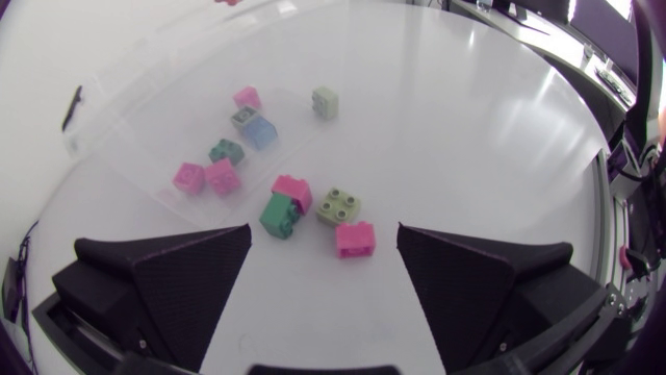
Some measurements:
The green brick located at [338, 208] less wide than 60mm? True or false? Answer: true
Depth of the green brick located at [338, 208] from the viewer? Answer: approx. 213mm
